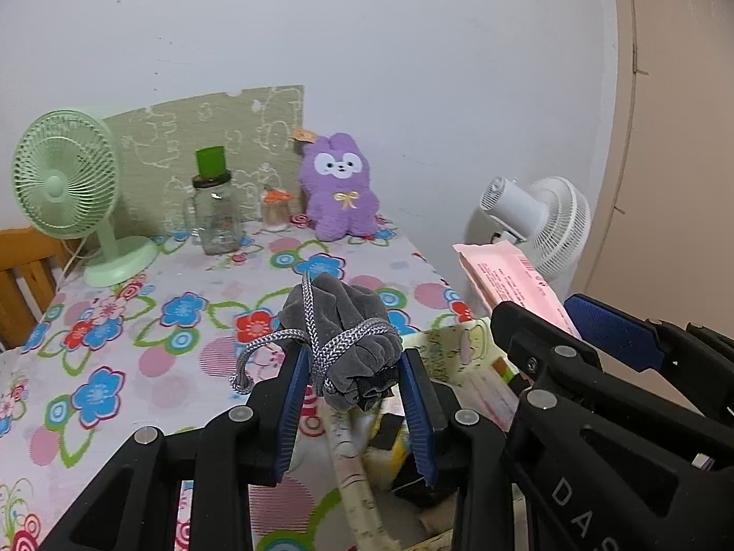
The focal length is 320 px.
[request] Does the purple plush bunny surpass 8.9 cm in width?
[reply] Yes
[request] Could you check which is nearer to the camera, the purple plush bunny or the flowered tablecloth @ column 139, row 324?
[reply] The flowered tablecloth
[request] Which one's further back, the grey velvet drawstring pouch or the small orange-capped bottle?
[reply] The small orange-capped bottle
